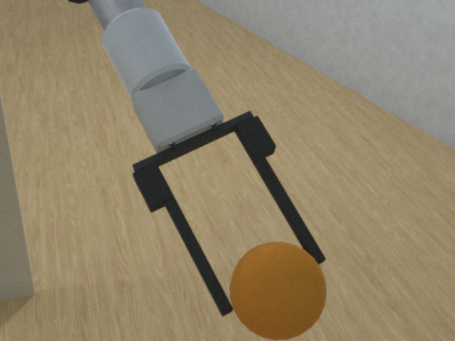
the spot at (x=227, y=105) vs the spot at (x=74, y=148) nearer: the spot at (x=74, y=148)
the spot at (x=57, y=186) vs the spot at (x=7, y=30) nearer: the spot at (x=57, y=186)
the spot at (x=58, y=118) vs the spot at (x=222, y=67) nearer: the spot at (x=58, y=118)
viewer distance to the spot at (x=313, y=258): 38 cm
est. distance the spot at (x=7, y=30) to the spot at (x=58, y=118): 162 cm
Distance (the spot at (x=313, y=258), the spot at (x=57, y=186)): 217 cm
